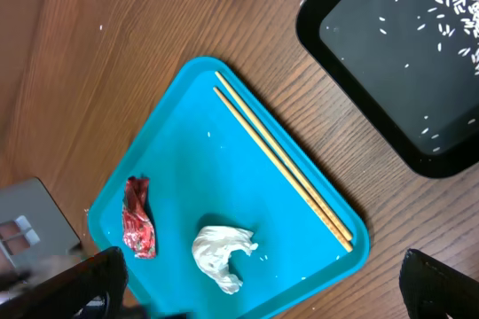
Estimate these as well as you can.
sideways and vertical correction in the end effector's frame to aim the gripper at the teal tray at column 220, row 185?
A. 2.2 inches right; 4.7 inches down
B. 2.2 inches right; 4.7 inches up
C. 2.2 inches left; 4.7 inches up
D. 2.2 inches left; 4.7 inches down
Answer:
D
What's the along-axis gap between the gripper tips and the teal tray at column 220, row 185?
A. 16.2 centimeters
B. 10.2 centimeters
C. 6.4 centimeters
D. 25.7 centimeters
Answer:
D
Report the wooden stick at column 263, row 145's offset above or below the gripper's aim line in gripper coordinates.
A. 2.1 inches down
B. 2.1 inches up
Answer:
A
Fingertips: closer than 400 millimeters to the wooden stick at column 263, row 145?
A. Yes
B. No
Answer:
A
